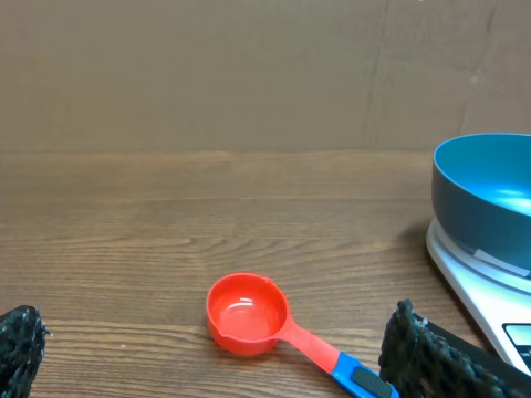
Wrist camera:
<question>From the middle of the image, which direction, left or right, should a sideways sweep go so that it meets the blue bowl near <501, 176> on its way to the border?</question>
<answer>right</answer>
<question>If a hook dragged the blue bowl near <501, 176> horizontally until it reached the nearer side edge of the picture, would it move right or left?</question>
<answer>right</answer>
